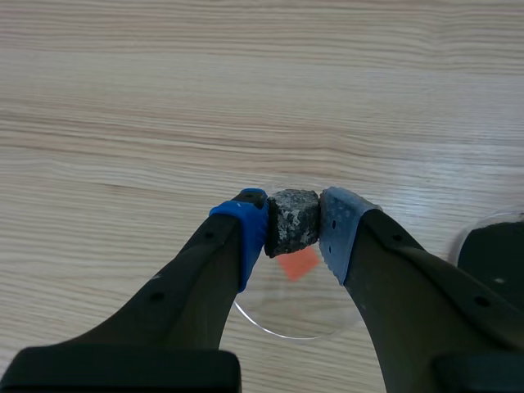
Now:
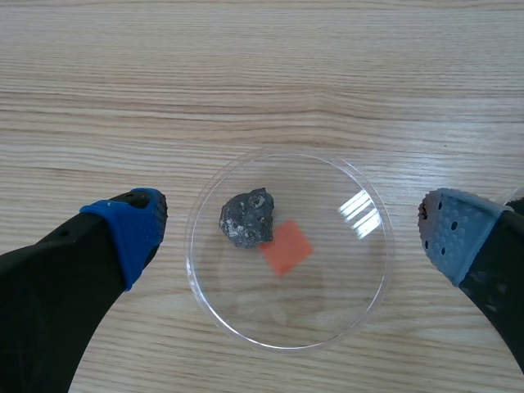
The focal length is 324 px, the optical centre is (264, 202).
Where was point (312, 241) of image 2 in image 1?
[318, 252]
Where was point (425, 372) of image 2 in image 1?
hidden
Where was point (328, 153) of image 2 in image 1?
[333, 183]
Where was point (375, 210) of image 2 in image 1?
hidden
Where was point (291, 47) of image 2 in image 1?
[306, 96]
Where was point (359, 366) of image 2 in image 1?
[352, 353]
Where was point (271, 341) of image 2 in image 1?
[282, 330]
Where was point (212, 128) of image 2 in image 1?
[240, 158]
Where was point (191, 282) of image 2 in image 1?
hidden
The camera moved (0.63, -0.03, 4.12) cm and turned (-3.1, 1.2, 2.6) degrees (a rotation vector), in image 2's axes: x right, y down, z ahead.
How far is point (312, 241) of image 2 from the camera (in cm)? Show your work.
Same point in image 1: (318, 252)
Lens distortion: small
With the camera's turn undone = (318, 252) rotated by (3.1, -1.2, -2.6) degrees = (313, 232)
Disparity in y = 232 − 241 = -9 px, too small to triangulate
Depth ≈ 15.6 cm
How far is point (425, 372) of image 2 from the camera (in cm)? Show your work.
Same point in image 1: hidden, so can't triangulate
Depth ≈ 13.7 cm
